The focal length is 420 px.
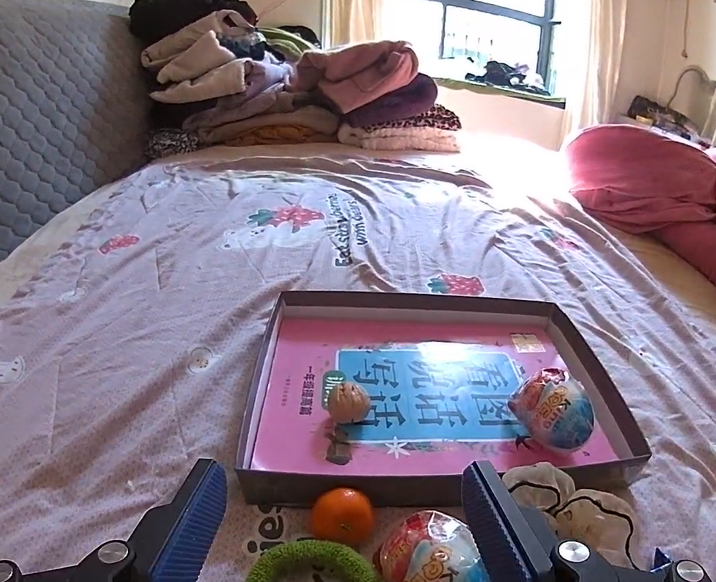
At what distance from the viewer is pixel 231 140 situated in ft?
4.089

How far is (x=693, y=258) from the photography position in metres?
0.694

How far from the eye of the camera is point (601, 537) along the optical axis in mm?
186

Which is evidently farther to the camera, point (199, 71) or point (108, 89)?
point (199, 71)

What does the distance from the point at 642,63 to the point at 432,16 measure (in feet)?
5.547

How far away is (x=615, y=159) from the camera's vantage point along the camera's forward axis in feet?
2.633

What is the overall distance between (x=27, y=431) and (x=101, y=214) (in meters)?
0.520

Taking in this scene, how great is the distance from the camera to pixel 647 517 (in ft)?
0.758

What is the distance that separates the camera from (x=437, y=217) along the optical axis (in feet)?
2.308

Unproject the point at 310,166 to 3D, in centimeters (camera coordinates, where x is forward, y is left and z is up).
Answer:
(92.5, 10.4, 28.3)

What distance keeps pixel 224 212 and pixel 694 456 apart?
71.7cm

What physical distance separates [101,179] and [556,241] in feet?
3.515

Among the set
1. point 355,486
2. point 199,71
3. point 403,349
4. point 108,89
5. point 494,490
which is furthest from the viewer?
point 199,71

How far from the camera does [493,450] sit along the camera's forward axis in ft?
0.964

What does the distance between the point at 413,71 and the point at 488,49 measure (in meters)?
2.528

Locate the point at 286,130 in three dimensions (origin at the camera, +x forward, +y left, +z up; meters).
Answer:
(1.240, 0.215, 0.503)

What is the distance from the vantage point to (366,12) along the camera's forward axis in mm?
2221

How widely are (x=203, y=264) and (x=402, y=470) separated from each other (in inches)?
14.83

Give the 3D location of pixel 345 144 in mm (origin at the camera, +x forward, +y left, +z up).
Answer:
(1259, 36, 454)

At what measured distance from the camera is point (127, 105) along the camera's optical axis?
1077 millimetres

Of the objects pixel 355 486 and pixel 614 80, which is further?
pixel 614 80

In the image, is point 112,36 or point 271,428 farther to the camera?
point 112,36

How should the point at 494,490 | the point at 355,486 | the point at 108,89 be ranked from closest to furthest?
1. the point at 494,490
2. the point at 355,486
3. the point at 108,89
